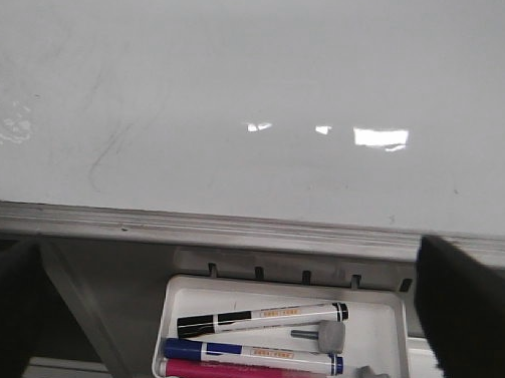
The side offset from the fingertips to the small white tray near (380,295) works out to 0.123 metres right.
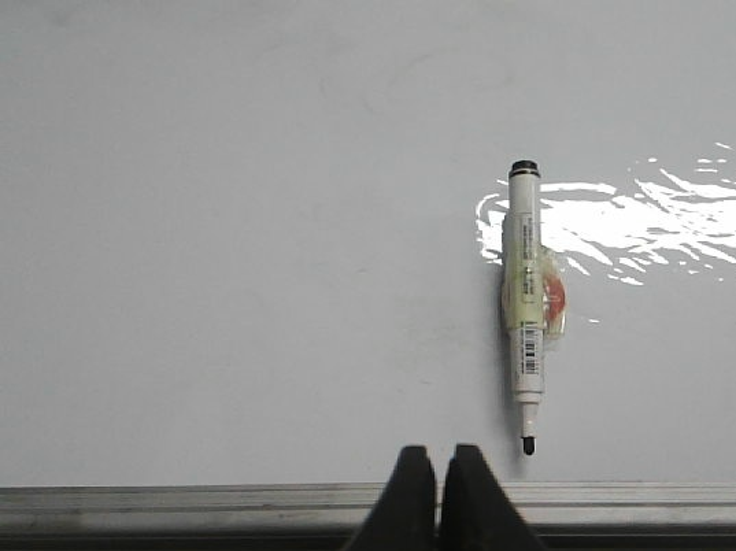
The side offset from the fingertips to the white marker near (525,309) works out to 0.041 metres right.
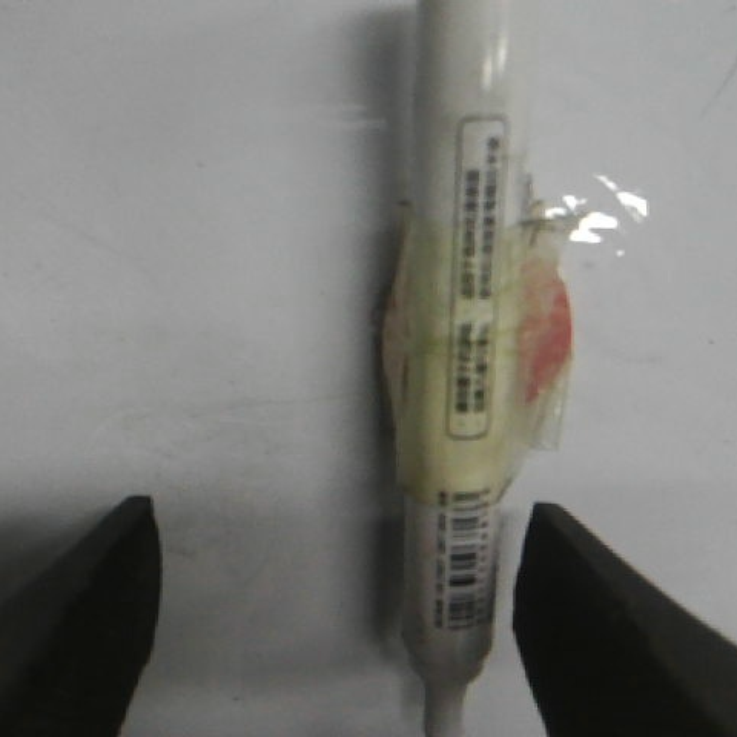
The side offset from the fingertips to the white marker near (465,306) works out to 0.017 metres right.
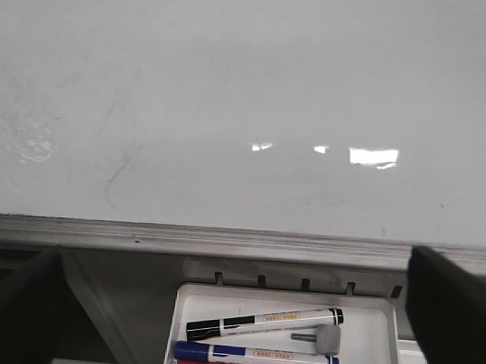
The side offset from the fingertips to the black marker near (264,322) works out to 0.025 metres right.
